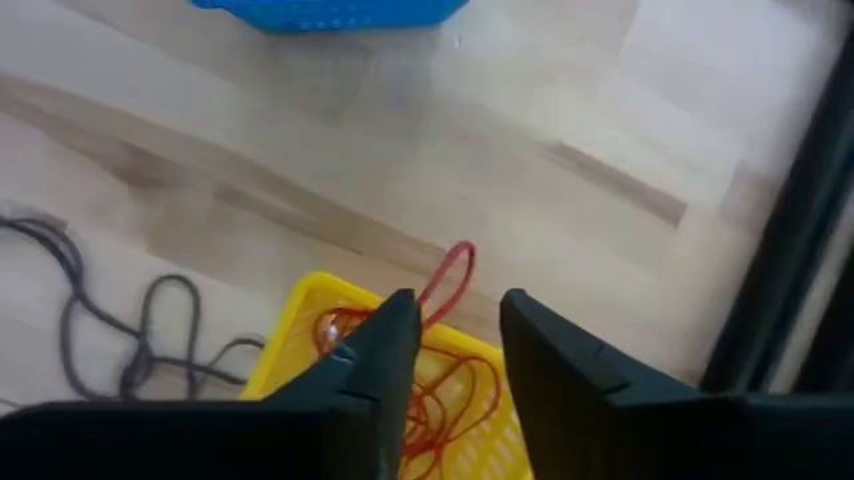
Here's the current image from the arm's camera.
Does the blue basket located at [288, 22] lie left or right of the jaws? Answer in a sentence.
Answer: To center on the blue basket located at [288, 22], the arm must translate left.
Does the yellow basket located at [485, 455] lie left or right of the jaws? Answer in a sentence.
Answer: To center on the yellow basket located at [485, 455], the arm must translate right.
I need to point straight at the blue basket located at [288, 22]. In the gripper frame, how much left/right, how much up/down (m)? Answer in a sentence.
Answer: The sideways and vertical offset from the gripper's axis to the blue basket located at [288, 22] is 0.068m left and 0.076m up.
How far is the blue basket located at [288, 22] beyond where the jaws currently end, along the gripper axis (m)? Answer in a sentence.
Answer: In the gripper's forward direction, the gap from the tips to the blue basket located at [288, 22] measures 0.105m.
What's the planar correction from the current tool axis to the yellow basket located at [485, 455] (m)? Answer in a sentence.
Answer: The in-plane displacement from the gripper axis to the yellow basket located at [485, 455] amounts to 0.019m right and 0.120m down.
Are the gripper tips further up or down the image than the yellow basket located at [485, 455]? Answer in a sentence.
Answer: The gripper tips are further up in the image.
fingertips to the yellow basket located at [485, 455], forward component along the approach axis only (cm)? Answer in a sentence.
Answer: Along the tool axis, the yellow basket located at [485, 455] sits beyond the tool tip by 6.5cm.
